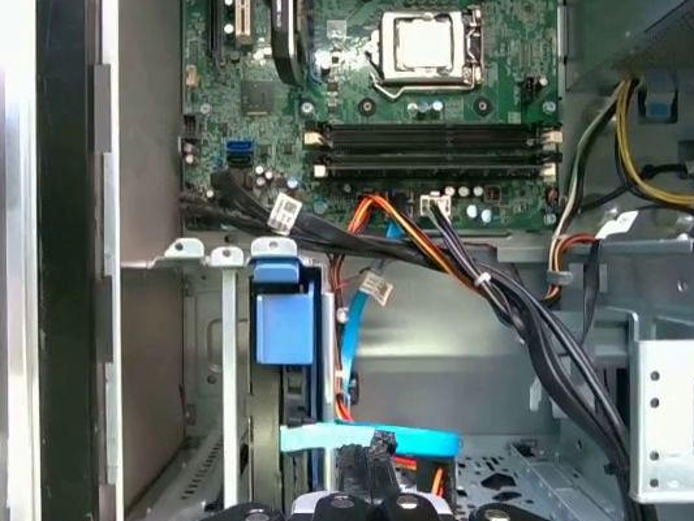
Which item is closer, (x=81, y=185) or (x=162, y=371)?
(x=81, y=185)

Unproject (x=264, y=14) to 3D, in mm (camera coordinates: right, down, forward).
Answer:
(-54, -161, 336)

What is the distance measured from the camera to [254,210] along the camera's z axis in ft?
0.898

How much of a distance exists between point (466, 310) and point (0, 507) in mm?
356

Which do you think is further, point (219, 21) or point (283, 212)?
point (219, 21)

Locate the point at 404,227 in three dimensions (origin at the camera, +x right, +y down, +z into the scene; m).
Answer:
(0.032, -0.019, 0.292)

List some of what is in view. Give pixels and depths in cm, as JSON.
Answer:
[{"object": "disk", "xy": [285, 326], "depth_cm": 19.7}]

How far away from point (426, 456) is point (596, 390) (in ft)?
0.311

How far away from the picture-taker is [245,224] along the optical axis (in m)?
0.278

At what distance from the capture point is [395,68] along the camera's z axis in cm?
33.4

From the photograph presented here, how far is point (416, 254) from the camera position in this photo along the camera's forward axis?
28.6cm

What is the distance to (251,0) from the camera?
12.95 inches

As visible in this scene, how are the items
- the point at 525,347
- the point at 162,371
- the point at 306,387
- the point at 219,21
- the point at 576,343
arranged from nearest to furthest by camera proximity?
the point at 306,387, the point at 576,343, the point at 162,371, the point at 219,21, the point at 525,347

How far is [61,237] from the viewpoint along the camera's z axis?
17.7cm

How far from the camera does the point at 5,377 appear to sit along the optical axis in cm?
35.1

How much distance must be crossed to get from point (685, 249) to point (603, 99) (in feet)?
0.582

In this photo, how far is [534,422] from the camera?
358 millimetres

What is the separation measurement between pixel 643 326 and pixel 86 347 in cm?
24.3
